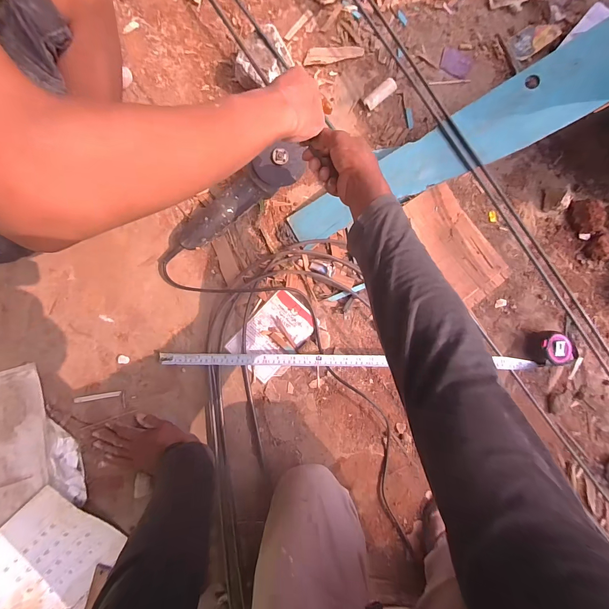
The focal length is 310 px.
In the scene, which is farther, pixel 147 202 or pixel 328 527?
pixel 328 527

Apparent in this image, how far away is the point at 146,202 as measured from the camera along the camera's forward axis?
23.3 cm

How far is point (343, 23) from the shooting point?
2.172 feet

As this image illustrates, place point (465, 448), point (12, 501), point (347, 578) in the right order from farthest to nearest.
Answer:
point (12, 501)
point (347, 578)
point (465, 448)

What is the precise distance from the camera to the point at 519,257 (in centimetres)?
66.4

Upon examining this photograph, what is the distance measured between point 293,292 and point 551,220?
57.9 centimetres

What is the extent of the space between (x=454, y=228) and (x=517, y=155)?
22.0cm

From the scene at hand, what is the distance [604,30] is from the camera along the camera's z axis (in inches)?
20.30

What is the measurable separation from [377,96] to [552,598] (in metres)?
0.78

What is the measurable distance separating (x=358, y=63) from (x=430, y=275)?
595 mm

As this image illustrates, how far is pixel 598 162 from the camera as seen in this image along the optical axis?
2.013 ft

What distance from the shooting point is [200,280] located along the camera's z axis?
24.62 inches

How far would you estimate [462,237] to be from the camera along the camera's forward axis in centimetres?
65.1

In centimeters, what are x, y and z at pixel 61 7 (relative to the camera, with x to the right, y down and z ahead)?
(-18.8, -22.9, 23.9)

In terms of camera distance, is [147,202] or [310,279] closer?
[147,202]

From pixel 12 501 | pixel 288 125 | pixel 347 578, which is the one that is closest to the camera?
pixel 288 125

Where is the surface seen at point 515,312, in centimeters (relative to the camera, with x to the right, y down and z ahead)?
(44.7, 1.6, 65.7)

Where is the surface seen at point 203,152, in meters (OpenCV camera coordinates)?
(-0.084, -0.126, 0.257)

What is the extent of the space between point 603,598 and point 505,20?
3.195 ft

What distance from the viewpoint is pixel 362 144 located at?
398 mm

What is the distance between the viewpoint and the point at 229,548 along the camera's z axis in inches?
22.79

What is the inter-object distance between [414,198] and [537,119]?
0.24 m

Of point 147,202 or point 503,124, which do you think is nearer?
point 147,202
